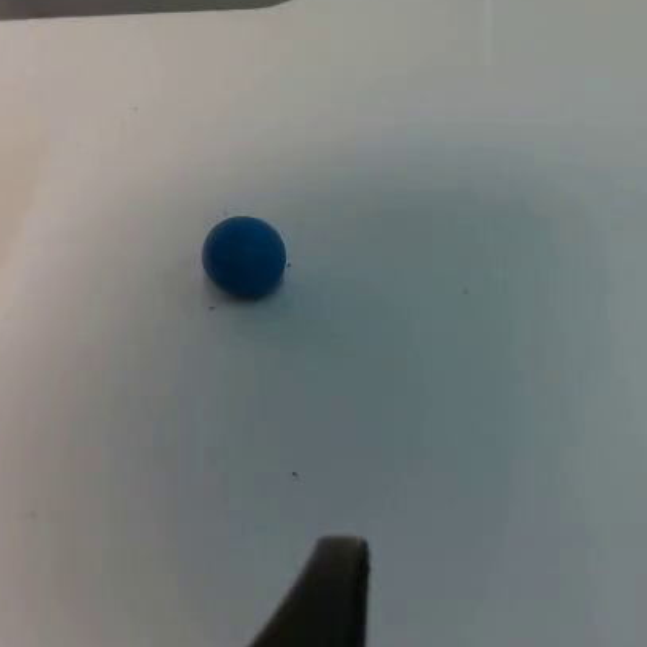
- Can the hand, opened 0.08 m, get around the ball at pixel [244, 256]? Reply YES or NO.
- YES.
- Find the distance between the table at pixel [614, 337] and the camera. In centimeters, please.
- About 48.8 cm.
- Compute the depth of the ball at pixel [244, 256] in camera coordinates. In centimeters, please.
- About 48.7 cm.
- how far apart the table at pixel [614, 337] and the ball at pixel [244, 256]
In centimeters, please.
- About 19.1 cm.
